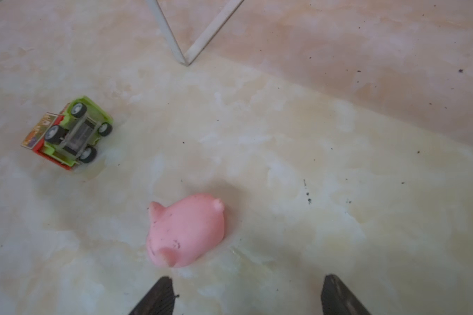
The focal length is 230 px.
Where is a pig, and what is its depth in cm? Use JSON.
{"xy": [186, 232], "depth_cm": 12.5}
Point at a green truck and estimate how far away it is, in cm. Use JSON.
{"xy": [70, 134], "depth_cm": 17.0}
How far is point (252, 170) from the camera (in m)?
0.157
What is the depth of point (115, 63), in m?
0.234
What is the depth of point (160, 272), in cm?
14.0
